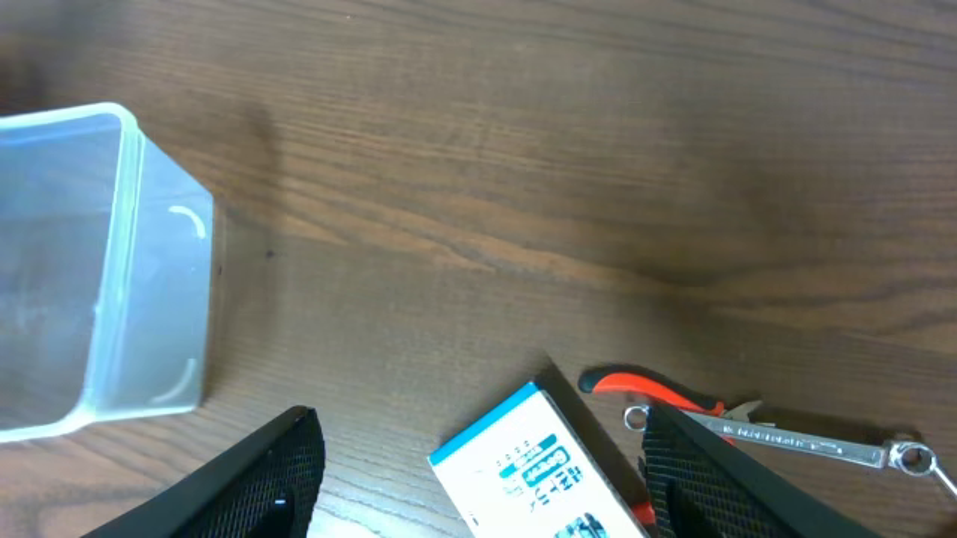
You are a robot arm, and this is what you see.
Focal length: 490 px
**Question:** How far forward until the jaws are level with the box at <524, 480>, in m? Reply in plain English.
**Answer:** The approach-axis offset between the TCP and the box at <524, 480> is 0.116 m.

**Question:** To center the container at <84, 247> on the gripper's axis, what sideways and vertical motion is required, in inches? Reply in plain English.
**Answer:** To center the container at <84, 247> on the tool axis, the gripper moves 11.8 in to the left and 2.7 in down.

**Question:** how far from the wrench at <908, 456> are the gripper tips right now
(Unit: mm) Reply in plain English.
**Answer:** From the end effector fingertips to the wrench at <908, 456> it is 304 mm.

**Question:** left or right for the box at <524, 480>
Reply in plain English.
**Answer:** Compared with the jaws, the box at <524, 480> is off to the right.

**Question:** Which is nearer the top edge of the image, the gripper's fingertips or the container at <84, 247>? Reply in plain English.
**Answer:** The container at <84, 247> is nearer the top of the image than the gripper's fingertips.

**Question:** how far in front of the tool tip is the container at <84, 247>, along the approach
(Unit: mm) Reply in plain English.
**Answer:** Along where the gripper points, the separation between its tips and the container at <84, 247> is 267 mm.

